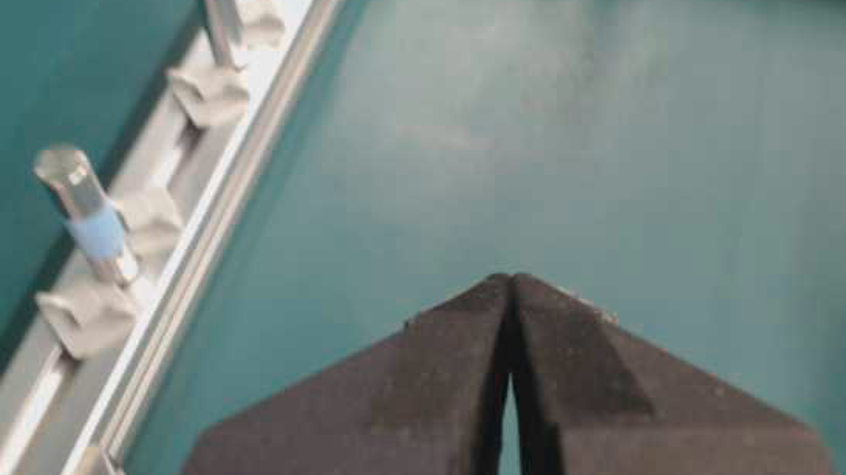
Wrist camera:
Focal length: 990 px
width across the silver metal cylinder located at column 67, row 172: 0.013m.
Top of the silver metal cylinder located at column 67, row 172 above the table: 0.073m.
